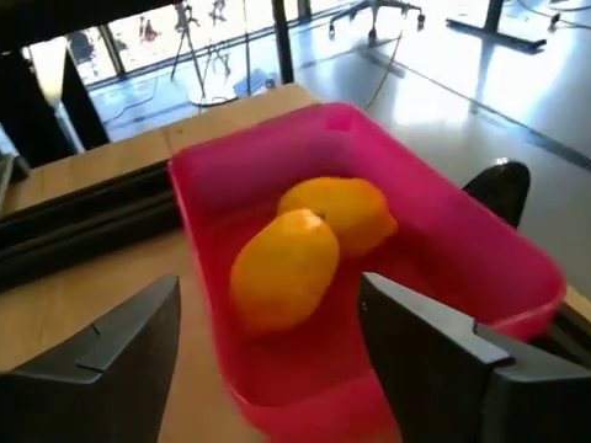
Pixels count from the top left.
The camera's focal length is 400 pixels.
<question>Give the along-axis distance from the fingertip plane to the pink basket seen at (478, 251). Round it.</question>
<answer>6 centimeters</answer>
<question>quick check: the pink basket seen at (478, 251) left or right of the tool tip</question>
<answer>right</answer>
